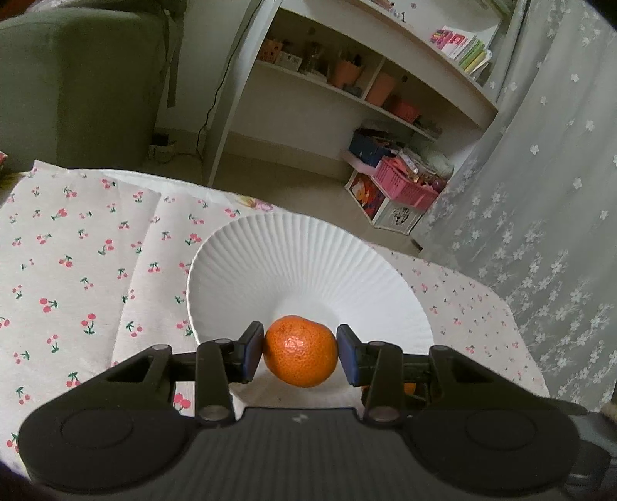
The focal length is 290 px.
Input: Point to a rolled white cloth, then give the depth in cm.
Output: I don't see the rolled white cloth anywhere in the frame.
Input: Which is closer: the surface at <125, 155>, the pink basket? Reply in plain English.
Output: The surface at <125, 155> is nearer the lens.
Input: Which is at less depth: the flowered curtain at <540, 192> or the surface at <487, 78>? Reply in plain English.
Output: It looks like the flowered curtain at <540, 192> is nearer.
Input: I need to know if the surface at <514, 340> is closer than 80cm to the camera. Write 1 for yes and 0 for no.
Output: 1
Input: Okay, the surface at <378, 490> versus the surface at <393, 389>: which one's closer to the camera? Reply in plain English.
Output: The surface at <378, 490>, it seems.
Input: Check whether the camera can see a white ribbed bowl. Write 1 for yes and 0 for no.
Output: 1
